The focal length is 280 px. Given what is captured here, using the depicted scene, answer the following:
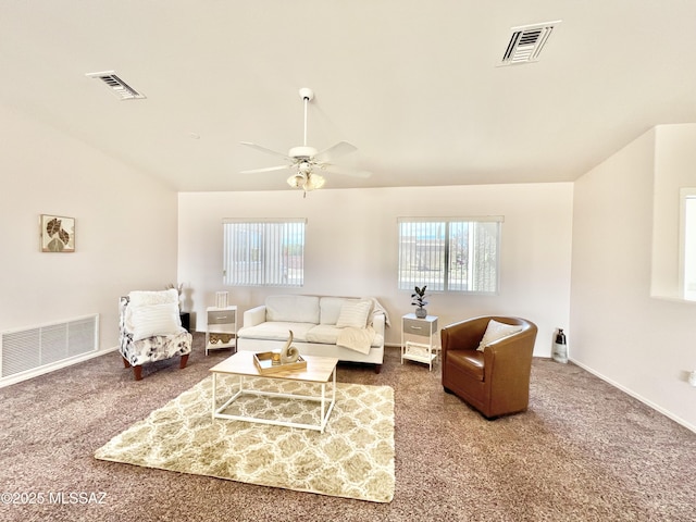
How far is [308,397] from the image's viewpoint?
8.93ft

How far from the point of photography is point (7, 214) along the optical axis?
2.96m

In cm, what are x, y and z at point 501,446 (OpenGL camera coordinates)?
(120, -145, -216)

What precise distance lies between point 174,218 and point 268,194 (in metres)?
1.83

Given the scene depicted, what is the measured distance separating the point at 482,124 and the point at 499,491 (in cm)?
311

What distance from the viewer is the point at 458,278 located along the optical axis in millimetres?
4332

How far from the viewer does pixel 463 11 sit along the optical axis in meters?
1.80

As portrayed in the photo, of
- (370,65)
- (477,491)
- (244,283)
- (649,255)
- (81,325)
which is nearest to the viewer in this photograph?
(477,491)

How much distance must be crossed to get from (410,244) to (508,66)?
103 inches

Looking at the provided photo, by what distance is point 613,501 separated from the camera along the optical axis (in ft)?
5.50

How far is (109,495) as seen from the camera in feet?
5.49

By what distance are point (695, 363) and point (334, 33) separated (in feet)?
13.2

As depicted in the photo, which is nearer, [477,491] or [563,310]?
[477,491]

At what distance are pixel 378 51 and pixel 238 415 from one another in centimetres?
325

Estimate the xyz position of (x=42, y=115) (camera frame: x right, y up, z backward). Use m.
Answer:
(-3.45, 1.64, -3.12)

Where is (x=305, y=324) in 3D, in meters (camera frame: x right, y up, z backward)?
(-0.64, -0.95, -4.11)

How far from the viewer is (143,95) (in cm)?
272

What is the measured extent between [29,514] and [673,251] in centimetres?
529

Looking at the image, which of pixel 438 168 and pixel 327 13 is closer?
pixel 327 13

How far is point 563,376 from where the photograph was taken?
11.3 ft

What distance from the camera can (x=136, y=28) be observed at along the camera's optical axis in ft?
6.71

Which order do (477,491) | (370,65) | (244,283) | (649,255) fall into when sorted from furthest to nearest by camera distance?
(244,283) → (649,255) → (370,65) → (477,491)

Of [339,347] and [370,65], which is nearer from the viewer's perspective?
[370,65]
